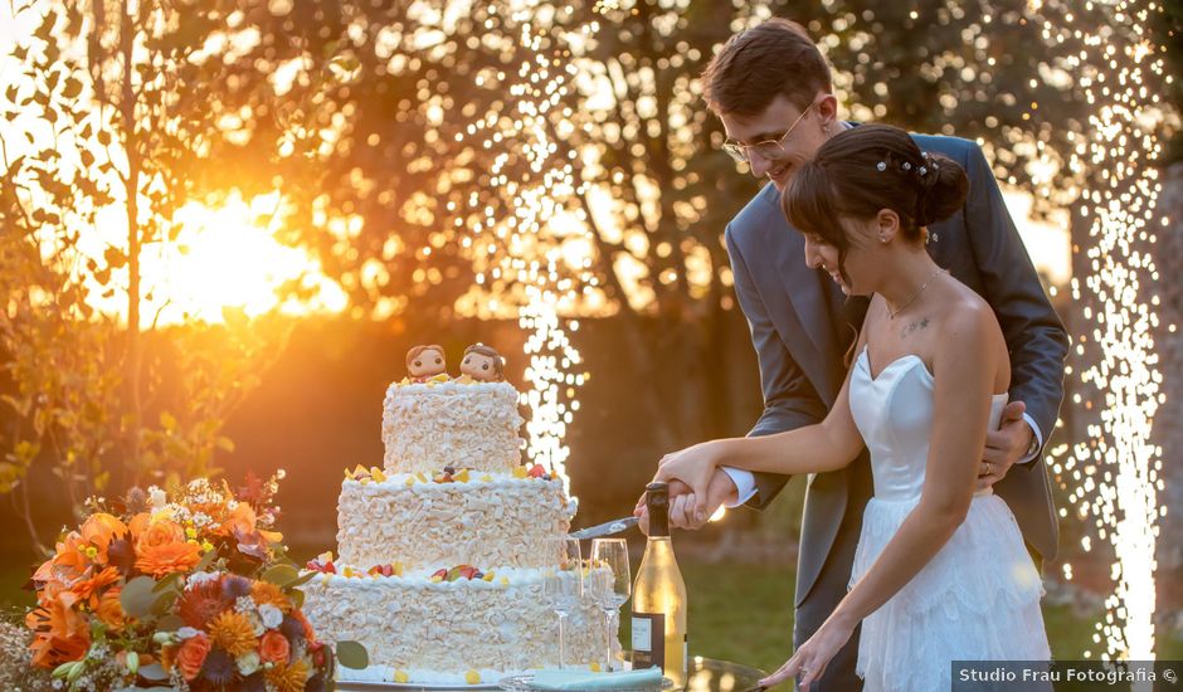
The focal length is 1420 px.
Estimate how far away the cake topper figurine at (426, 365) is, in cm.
487.5
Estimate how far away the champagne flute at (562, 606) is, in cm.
386.1
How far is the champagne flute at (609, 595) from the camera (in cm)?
378.7
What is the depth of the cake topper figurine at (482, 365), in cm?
477.7
